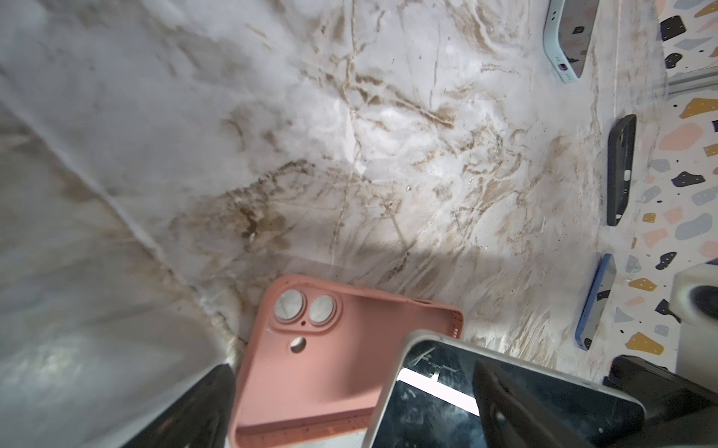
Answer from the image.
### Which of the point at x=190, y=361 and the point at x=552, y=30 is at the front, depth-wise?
point at x=190, y=361

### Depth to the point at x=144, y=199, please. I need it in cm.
8.5

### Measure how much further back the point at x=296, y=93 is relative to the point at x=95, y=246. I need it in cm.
2.8

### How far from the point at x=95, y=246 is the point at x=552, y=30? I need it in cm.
32.5

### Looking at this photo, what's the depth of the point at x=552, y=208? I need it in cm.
27.6

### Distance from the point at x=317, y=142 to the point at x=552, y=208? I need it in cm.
28.5

